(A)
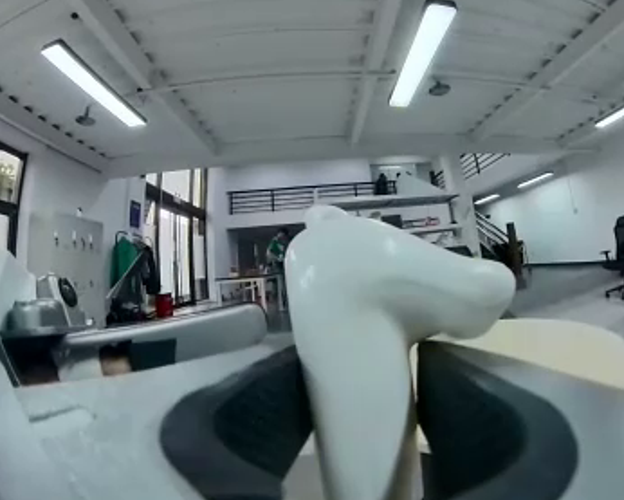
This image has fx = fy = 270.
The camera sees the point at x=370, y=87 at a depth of 2.2 m.
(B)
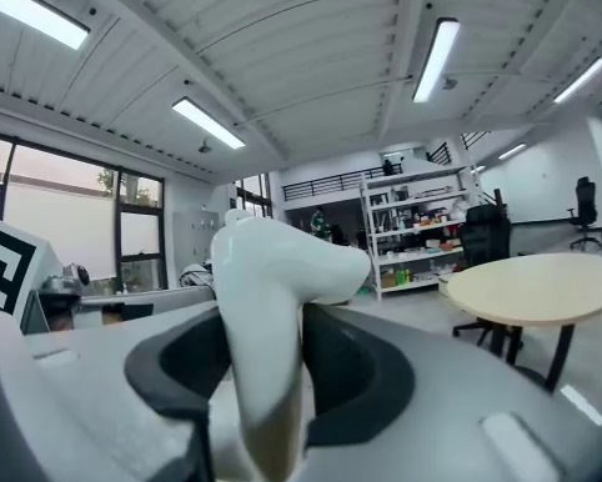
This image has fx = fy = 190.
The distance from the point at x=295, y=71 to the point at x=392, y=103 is 1.4 m.
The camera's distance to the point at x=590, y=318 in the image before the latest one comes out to 2.3 m.
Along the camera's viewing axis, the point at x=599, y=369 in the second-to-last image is 0.5 m out.
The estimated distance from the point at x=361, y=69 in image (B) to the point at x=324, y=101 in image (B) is 0.7 m.
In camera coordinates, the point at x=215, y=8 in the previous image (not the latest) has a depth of 1.5 m.
